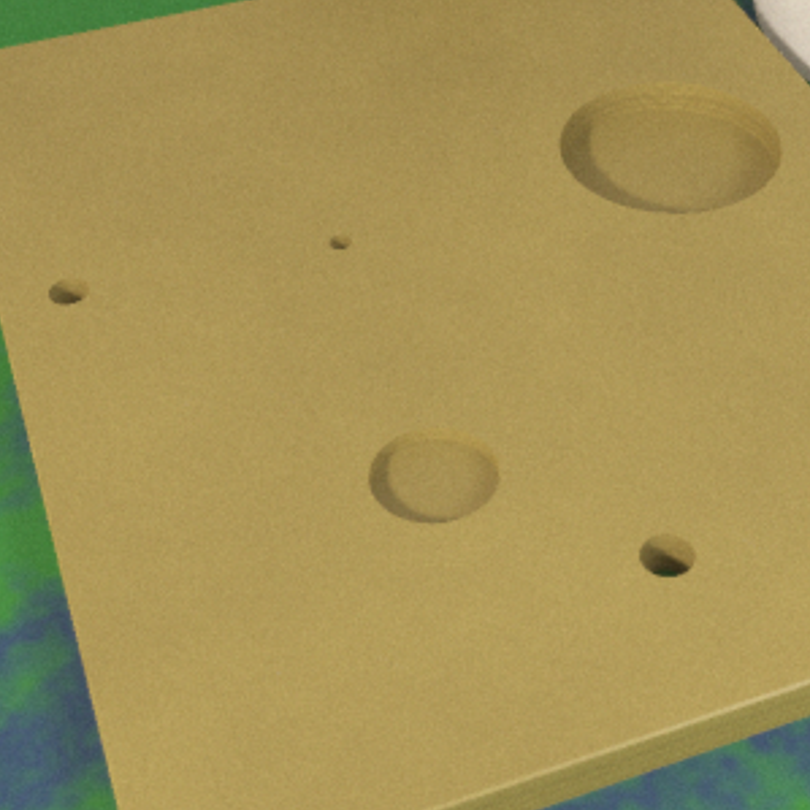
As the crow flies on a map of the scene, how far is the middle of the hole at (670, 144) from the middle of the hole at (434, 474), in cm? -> 10.3
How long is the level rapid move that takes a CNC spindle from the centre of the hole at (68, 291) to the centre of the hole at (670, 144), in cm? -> 12.4
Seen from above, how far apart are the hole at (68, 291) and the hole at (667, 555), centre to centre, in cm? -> 12.6
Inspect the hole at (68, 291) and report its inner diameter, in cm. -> 0.8
